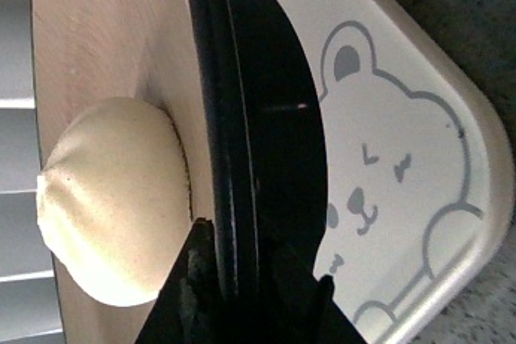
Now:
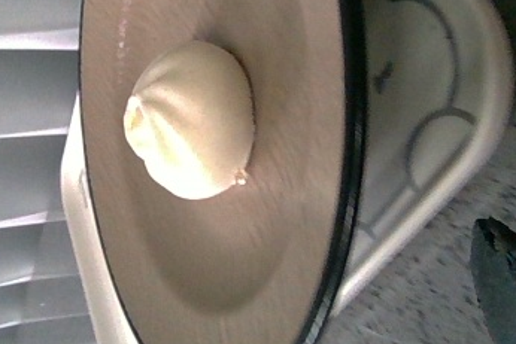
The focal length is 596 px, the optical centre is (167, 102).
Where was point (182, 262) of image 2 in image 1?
hidden
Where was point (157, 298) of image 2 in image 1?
out of view
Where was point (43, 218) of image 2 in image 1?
hidden
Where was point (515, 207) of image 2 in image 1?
out of view
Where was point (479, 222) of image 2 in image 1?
on the gripper
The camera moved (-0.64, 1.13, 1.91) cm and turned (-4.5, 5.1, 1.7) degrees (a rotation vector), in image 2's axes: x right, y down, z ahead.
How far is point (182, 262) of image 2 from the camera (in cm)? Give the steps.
Same point in image 1: hidden, so can't triangulate
Depth by eye: about 25.3 cm
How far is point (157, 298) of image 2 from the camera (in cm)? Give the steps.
Same point in image 1: out of view, so can't triangulate
Depth by eye: about 25.8 cm
